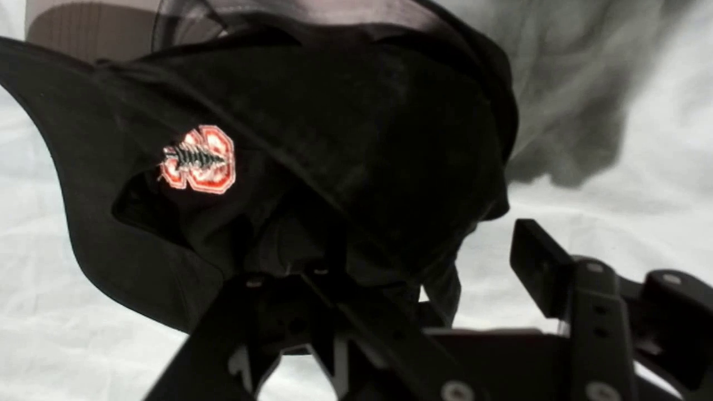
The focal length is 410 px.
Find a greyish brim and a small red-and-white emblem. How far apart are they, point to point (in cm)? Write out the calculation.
Greyish brim: at (89, 33), depth ~ 22.2 cm
Small red-and-white emblem: at (201, 158), depth ~ 21.4 cm
Difference in the image plane ~ 9.3 cm
Depth difference = 22.2 - 21.4 = 0.8 cm
Straight-line distance = sqrt(difference in the image plane**2 + depth difference**2) = sqrt(9.3**2 + 0.8**2) = 9.3 cm
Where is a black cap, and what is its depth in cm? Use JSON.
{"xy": [400, 127], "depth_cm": 12.2}
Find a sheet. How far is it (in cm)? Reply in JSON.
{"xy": [640, 239], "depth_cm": 21.8}
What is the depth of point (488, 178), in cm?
13.2
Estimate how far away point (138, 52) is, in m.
0.221
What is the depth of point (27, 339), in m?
0.347
